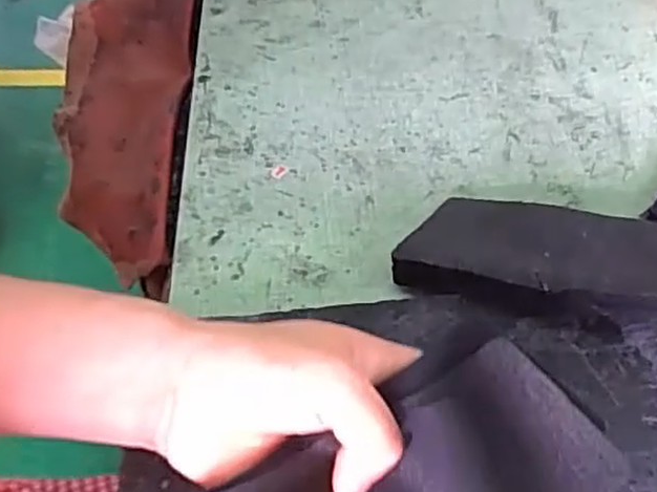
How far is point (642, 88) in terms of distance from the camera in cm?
51.8

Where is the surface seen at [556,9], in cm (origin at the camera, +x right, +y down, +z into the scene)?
(19.6, -20.3, 57.5)

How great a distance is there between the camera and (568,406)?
10.26 inches

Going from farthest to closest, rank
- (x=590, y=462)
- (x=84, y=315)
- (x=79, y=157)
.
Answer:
(x=79, y=157)
(x=84, y=315)
(x=590, y=462)

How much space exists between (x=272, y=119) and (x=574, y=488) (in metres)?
0.337

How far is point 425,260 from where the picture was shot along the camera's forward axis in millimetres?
396

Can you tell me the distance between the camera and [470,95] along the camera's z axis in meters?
0.519

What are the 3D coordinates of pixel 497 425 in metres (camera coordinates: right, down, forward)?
(0.064, 0.066, 0.265)

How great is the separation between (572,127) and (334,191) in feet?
0.596

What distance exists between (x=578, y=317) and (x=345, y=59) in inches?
10.96

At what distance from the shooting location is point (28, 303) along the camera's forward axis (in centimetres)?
31.2

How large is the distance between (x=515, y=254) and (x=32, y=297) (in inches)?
9.07

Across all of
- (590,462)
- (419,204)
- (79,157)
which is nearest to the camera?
(590,462)

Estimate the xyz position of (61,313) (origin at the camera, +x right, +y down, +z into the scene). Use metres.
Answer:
(-0.100, 0.024, 0.303)

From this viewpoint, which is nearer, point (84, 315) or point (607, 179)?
point (84, 315)

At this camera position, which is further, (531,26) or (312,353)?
(531,26)

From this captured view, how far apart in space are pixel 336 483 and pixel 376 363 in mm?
43

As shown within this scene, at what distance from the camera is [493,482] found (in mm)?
262

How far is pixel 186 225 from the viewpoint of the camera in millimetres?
466

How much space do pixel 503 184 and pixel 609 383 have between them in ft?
0.521

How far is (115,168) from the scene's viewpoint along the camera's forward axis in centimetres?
50.3

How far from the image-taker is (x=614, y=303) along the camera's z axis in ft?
1.156

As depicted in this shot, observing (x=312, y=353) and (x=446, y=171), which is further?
(x=446, y=171)
